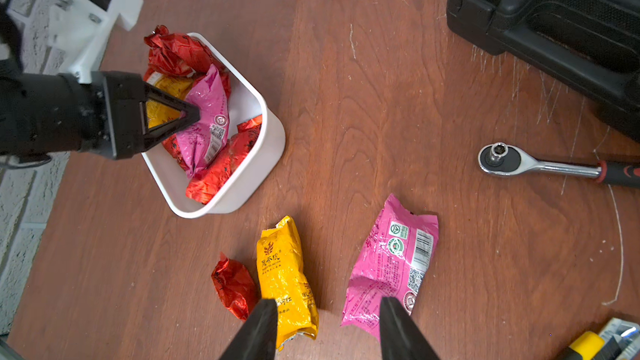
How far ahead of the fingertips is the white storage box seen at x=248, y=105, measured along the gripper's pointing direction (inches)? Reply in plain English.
In the gripper's forward direction, the gap from the tips to the white storage box seen at x=248, y=105 measures 11.9 in.

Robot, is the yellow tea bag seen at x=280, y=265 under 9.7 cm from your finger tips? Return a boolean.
False

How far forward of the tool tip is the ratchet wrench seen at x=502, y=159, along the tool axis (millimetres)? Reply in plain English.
In the pointing direction, the distance still to close between the jaws and the ratchet wrench seen at x=502, y=159 is 136 mm.

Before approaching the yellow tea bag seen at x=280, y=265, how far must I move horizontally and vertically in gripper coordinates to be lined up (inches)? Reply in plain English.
Aligning the claw with the yellow tea bag seen at x=280, y=265 in the gripper's own frame takes 2.1 in to the left and 4.2 in down.

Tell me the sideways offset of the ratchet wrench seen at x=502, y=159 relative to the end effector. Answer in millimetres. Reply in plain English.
The arm's lateral step to align the jaws with the ratchet wrench seen at x=502, y=159 is 145 mm to the right.

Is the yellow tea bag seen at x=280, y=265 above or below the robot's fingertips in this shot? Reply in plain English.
In the shot, the yellow tea bag seen at x=280, y=265 is above the robot's fingertips.

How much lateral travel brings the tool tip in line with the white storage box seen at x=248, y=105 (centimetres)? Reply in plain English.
The lateral offset of the white storage box seen at x=248, y=105 from the gripper fingertips is 12.4 cm to the left.

